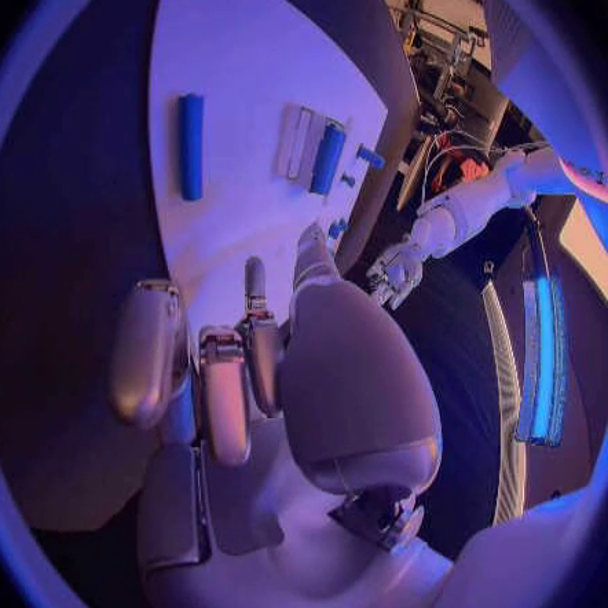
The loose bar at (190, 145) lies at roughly 0.073 metres from the camera.
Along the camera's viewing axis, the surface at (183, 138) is 0.070 metres out.
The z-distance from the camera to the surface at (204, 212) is 0.119 metres.
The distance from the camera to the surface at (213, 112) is 0.083 metres.
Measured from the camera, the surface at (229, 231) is 0.150 metres away.
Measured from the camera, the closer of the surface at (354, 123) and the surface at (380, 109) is the surface at (354, 123).
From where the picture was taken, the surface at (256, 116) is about 0.108 metres away.
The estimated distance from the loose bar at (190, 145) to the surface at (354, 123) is 0.235 metres.
